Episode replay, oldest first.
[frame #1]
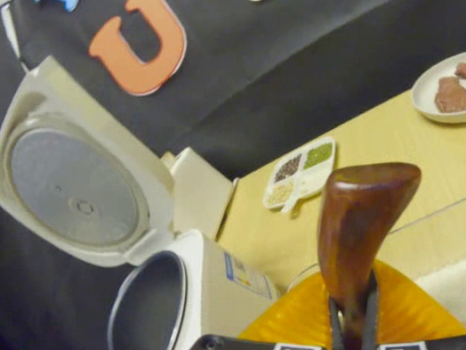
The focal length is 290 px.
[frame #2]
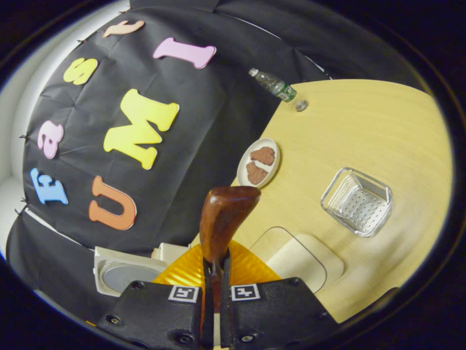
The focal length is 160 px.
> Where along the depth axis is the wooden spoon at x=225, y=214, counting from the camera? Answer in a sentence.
That's 3.4 in.
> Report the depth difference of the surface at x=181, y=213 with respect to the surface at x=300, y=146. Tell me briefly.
11.8 in behind.
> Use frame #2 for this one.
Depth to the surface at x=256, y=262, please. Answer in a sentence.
The surface at x=256, y=262 sits about 3.9 in away.
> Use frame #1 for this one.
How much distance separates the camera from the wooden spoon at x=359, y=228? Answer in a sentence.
Its depth is about 3.3 in.
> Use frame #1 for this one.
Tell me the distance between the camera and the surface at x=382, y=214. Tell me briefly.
3.1 in, roughly.
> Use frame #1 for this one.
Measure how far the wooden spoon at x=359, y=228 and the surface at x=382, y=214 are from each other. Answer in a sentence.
I'd say 0.4 in.
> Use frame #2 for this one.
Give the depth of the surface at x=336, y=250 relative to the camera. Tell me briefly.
Close to 9.0 in.
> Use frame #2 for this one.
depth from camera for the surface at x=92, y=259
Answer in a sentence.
Its depth is about 20.5 in.
